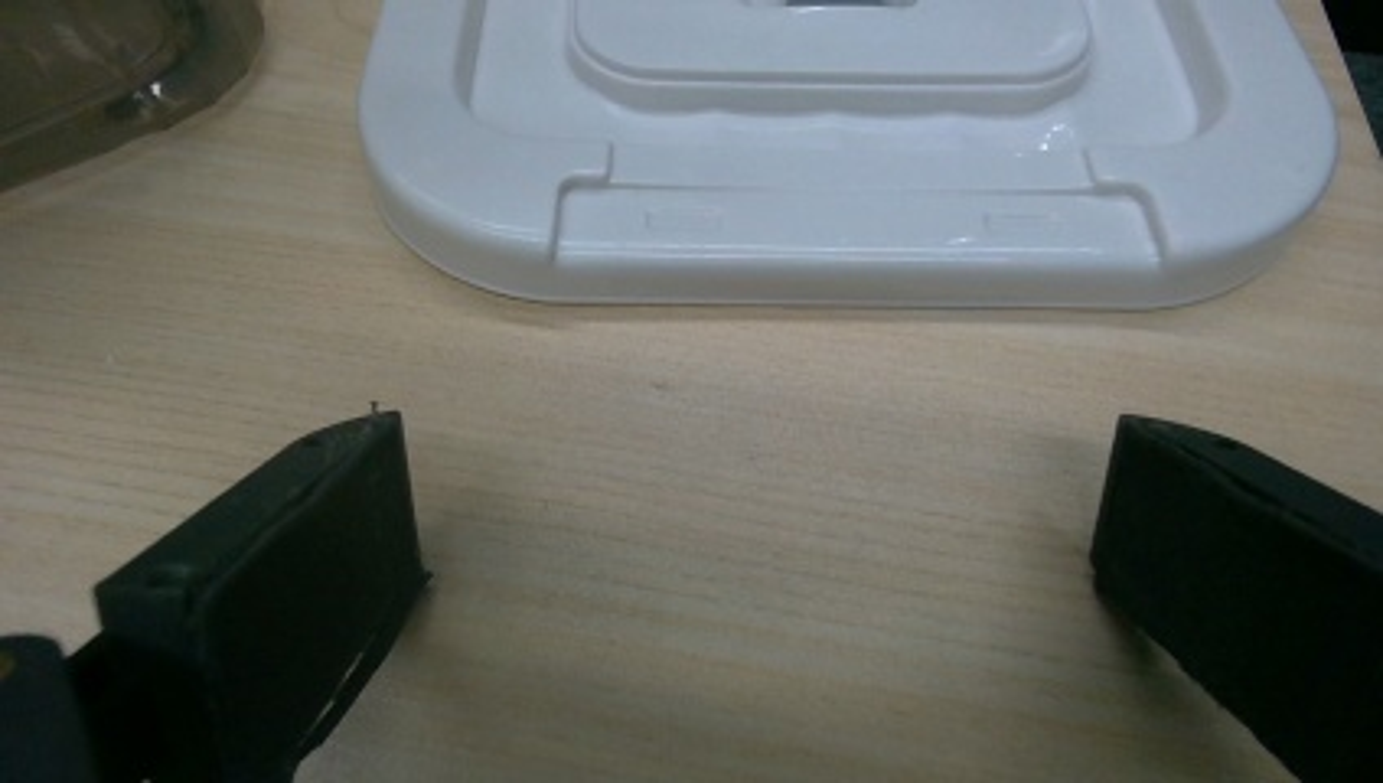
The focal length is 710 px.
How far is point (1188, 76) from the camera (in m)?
0.128
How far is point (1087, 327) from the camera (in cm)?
11.4
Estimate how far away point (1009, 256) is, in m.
0.108
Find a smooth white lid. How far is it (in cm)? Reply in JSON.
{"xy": [849, 181], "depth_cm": 11.6}
